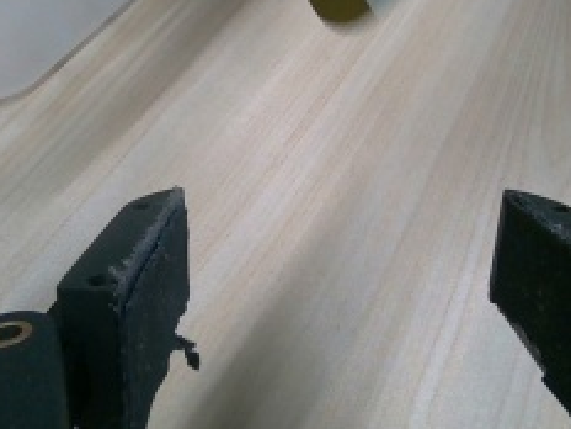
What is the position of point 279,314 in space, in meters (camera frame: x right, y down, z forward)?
(-0.002, 0.027, 0.147)

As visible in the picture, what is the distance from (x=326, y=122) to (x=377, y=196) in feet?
0.10

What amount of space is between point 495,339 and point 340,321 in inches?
1.85

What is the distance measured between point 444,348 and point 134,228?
0.337ft

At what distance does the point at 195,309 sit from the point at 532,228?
0.289 ft

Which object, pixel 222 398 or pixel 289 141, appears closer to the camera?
pixel 222 398

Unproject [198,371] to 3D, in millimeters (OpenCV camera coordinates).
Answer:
(-22, 39, 137)

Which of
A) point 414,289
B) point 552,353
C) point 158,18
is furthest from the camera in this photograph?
point 158,18

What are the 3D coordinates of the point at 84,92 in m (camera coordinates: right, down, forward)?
(-0.062, -0.038, 0.164)

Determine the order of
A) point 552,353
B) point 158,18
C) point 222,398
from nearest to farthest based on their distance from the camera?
point 552,353
point 222,398
point 158,18

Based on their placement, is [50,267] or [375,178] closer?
[50,267]

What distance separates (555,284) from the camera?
0.271 feet

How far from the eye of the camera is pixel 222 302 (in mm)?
145

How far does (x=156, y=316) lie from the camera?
84 millimetres

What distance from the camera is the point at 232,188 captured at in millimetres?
160

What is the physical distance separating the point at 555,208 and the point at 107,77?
0.14 meters

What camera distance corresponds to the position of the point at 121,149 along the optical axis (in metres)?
0.16

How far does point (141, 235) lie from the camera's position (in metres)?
0.08

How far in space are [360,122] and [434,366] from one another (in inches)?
3.19

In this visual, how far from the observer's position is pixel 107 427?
7.3 centimetres

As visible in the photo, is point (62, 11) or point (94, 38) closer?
point (62, 11)

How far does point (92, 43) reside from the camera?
17.2 centimetres

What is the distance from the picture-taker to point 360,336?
14.9cm
